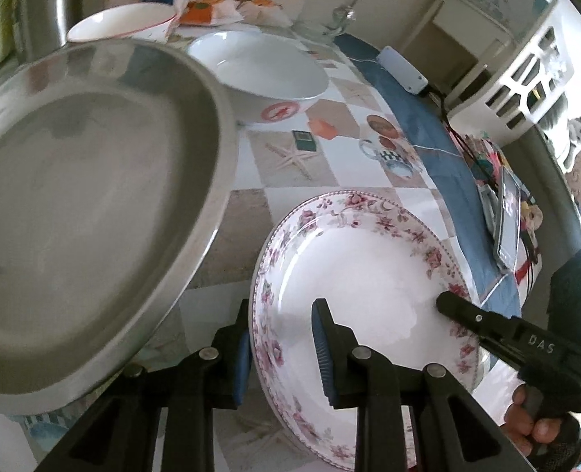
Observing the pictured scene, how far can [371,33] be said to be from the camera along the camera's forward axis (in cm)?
45.3

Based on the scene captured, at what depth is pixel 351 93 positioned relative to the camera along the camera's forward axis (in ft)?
0.941

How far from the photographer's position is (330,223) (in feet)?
0.523

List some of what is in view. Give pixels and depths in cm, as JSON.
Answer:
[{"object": "flowered plate", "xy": [365, 272], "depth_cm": 16.4}]

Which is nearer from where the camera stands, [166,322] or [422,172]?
[166,322]

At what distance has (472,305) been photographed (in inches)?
5.77

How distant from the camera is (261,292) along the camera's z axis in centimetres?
11.5

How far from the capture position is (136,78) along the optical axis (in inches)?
4.63

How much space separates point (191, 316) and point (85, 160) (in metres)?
0.109

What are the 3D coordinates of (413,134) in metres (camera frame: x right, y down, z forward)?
(0.175, -0.144, 0.306)

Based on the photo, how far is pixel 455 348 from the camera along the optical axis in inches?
5.76

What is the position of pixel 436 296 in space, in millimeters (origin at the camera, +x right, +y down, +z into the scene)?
(117, 48, 173)

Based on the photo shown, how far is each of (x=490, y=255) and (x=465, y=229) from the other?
0.072 metres

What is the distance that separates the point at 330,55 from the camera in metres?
0.334

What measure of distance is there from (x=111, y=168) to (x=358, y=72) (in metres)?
0.385

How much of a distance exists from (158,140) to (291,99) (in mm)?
86

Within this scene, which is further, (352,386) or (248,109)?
(248,109)

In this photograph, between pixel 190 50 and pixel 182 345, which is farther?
pixel 190 50
